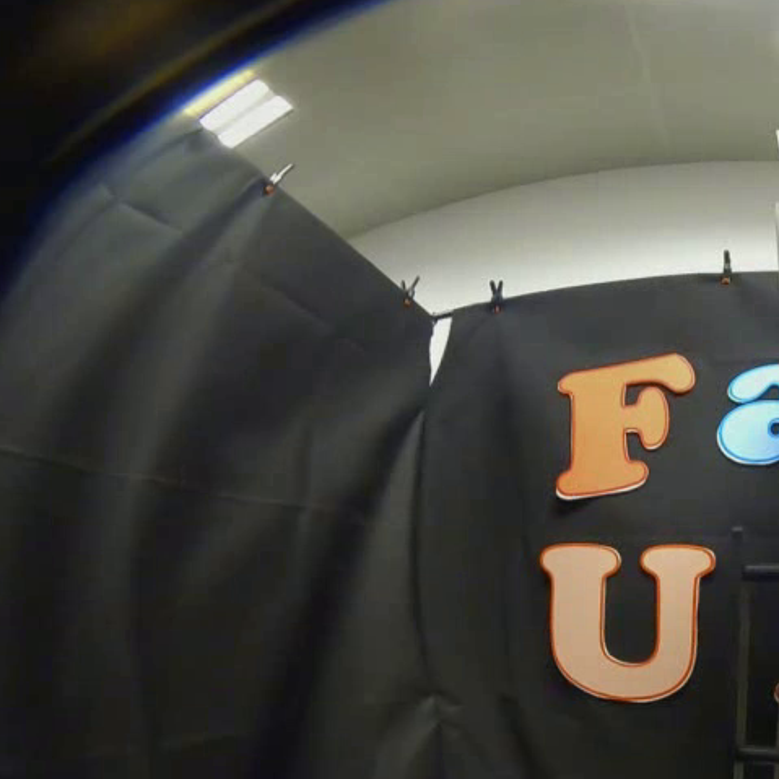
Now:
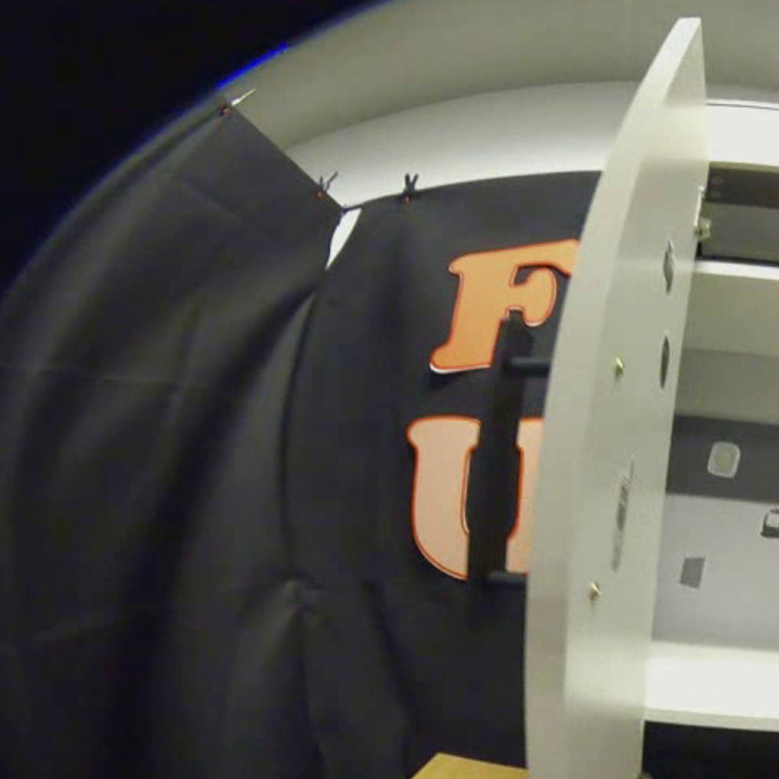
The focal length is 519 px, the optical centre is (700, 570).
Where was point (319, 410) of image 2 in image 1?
[443, 531]
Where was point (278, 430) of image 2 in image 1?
[403, 549]
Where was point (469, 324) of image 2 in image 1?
[588, 449]
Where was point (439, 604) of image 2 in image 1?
[577, 719]
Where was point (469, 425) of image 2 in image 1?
[602, 552]
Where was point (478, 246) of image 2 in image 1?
[582, 362]
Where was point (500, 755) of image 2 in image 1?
out of view
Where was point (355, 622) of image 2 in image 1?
[493, 735]
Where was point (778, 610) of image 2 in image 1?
out of view
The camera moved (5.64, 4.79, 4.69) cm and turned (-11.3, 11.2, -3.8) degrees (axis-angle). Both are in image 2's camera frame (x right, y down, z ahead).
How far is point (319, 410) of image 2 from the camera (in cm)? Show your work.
Match in image 1: (443, 531)
Lens distortion: too large to triangulate
Estimated depth ≈ 81.5 cm
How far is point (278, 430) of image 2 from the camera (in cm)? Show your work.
Match in image 1: (403, 549)
Lens distortion: too large to triangulate
Estimated depth ≈ 76.9 cm
